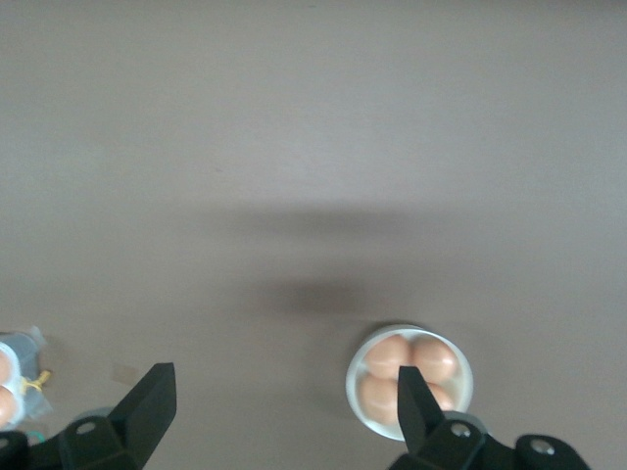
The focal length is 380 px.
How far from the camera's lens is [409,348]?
1.231 ft

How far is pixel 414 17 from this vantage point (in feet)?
1.238

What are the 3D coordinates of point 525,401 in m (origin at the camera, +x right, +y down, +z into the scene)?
(0.233, 0.184, 0.417)

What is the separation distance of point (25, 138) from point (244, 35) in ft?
0.863

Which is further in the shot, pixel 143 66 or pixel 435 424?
pixel 143 66

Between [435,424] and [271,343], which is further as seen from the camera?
[271,343]

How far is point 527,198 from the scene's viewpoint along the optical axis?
391 mm

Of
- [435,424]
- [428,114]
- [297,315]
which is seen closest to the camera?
[435,424]

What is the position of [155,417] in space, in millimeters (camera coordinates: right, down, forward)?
(-55, 63, 130)

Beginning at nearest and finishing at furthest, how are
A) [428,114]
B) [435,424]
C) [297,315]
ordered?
[435,424] < [428,114] < [297,315]

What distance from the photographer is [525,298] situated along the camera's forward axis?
40.3cm

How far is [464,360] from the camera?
38.0cm

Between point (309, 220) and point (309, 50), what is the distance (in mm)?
175

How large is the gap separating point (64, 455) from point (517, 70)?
1.470 ft

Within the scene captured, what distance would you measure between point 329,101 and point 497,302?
277 mm

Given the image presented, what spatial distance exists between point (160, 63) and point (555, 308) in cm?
49.4

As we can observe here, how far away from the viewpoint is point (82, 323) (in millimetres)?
430

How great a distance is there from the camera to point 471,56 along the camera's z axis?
378 mm

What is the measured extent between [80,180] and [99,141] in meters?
0.048

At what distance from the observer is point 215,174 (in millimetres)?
404

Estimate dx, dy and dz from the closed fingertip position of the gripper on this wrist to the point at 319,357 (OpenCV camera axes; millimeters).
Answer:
(15, 75, 257)

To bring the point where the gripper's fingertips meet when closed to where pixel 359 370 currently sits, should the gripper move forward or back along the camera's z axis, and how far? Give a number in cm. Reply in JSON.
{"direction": "forward", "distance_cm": 22.4}

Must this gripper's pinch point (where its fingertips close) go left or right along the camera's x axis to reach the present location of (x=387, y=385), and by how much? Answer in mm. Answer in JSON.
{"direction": "right", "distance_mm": 82}

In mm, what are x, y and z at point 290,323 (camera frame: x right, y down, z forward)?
(-28, 96, 418)

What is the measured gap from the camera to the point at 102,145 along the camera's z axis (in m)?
0.406

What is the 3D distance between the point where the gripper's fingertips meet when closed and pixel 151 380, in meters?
0.057
